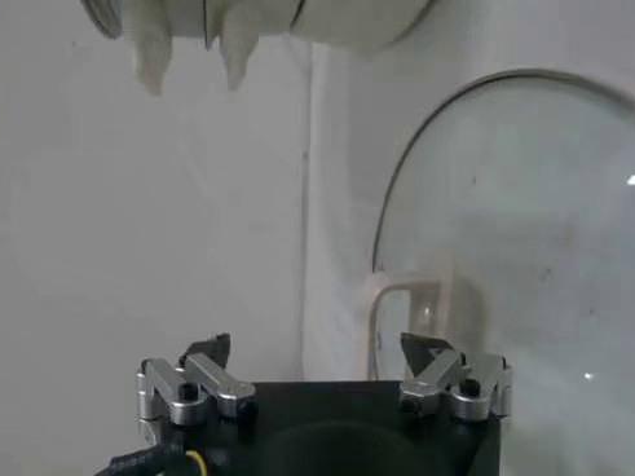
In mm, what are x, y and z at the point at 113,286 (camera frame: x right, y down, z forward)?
(-303, 72, 611)

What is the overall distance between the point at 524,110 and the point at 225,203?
1.578ft

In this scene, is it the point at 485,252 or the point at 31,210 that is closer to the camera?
the point at 485,252

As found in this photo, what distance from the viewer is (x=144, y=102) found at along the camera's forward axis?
1.888 ft

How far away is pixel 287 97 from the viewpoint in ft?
2.048

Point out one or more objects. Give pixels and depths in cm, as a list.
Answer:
- white handle [406, 312]: 33.0 cm

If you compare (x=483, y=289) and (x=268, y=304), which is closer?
(x=483, y=289)

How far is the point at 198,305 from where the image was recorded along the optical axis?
64.9 centimetres

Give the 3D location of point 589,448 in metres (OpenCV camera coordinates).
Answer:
(0.113, 0.087, 0.181)

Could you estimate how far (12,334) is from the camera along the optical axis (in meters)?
0.587

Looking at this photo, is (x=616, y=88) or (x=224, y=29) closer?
(x=616, y=88)

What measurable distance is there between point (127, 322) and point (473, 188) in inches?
21.89

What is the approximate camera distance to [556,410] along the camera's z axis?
0.196 metres

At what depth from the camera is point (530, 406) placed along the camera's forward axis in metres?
0.210

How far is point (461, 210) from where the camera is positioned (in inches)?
10.40

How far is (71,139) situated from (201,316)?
314mm

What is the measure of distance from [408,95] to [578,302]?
0.200 meters

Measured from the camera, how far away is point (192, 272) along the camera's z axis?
2.091 feet
